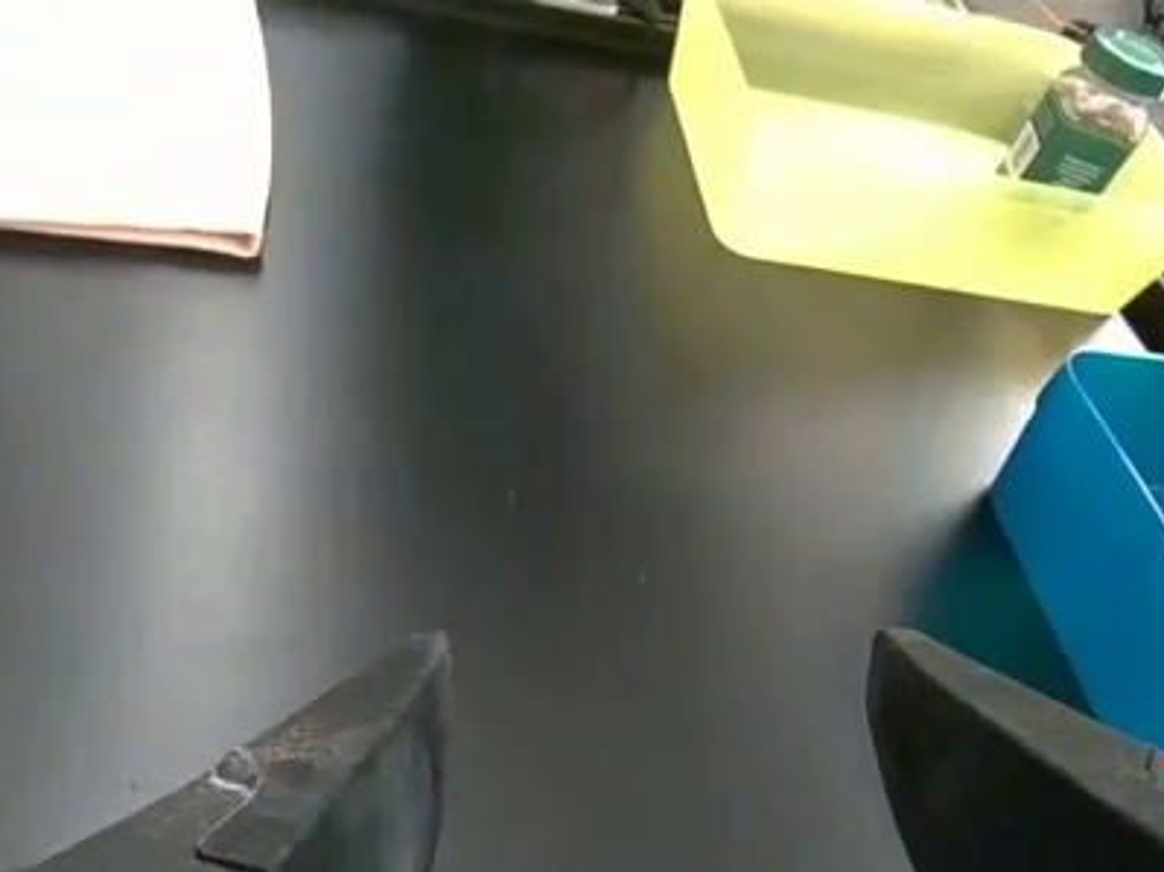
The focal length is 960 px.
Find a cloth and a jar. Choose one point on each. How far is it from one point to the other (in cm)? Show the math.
Cloth: pixel (24, 115), depth ~ 36.3 cm
Jar: pixel (1086, 126), depth ~ 46.4 cm
Gap in the image plane ~ 46.1 cm
Depth gap = 46.4 - 36.3 = 10.1 cm
Distance = sqrt(gap in the image plane**2 + depth gap**2) = sqrt(46.1**2 + 10.1**2) = 47.2 cm
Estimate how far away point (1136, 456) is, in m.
0.396
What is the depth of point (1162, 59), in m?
0.453
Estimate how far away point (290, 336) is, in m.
0.344
